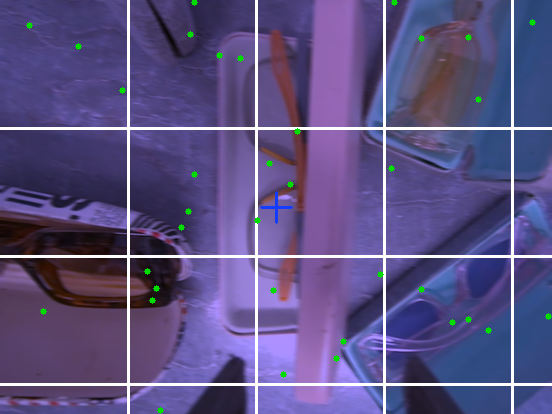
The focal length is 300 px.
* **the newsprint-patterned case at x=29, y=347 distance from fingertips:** 15.7 cm
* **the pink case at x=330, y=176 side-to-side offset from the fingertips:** right: 0.5 cm
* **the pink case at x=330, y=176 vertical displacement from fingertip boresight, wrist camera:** up: 4.7 cm
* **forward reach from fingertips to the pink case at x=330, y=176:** 4.2 cm
